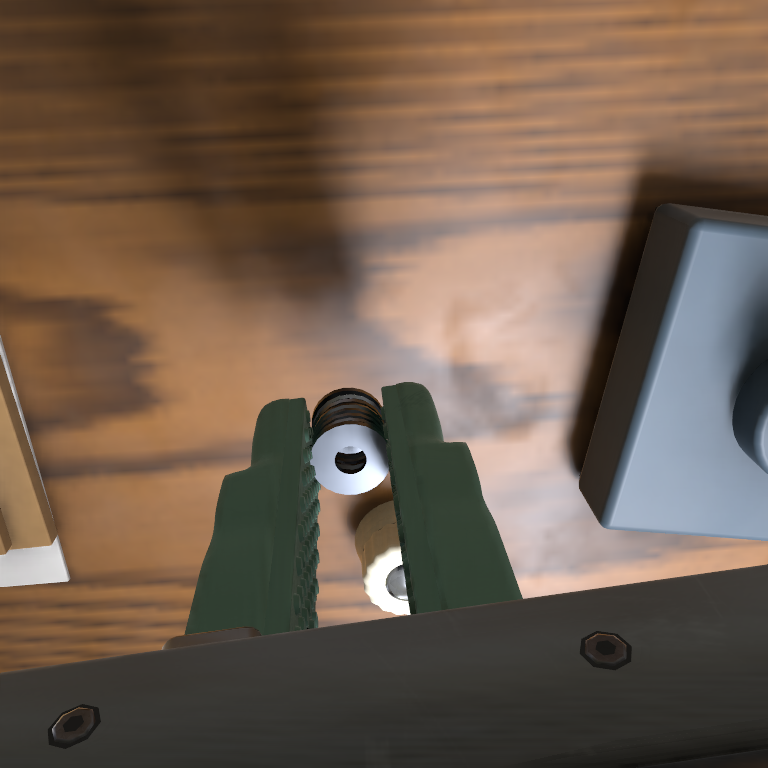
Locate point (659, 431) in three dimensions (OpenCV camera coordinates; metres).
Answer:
(0.074, 0.013, 0.194)

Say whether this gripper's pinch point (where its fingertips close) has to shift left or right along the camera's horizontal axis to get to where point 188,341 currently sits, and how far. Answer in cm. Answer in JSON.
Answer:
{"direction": "left", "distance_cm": 4.7}

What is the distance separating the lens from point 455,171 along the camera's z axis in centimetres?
18.7

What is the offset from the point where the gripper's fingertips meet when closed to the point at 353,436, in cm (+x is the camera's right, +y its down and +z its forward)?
(0.2, 0.0, -1.5)

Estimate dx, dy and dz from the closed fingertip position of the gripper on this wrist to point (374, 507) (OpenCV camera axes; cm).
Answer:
(0.5, 2.9, 6.5)

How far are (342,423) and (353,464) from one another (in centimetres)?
1.7

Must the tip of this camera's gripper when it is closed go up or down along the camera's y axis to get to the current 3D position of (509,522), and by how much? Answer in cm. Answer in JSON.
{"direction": "down", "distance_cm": 3.5}

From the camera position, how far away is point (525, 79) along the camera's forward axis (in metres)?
0.179

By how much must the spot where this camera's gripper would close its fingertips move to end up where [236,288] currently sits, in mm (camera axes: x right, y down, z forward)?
(-32, -36, 33)

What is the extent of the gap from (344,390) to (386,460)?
0.021 metres

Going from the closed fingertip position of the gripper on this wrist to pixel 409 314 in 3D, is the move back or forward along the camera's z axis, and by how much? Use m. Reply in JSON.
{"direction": "forward", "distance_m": 0.039}

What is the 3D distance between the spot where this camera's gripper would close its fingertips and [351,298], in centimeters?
5.0

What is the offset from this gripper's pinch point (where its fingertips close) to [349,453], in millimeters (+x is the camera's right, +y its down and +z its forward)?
(0, 6, 6)

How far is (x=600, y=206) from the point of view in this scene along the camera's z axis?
0.635 ft

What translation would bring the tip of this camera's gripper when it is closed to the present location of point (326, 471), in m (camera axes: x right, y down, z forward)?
(-0.004, 0.008, -0.012)

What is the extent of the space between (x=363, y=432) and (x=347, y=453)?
0.072 ft

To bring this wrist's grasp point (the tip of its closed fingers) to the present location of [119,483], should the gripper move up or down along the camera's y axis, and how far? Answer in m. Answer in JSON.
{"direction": "down", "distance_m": 0.020}

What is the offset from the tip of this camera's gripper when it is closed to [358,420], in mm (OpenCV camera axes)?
(3, -3, -13)

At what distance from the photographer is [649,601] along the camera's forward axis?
0.073m

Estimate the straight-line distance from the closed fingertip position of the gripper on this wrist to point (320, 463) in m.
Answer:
0.015
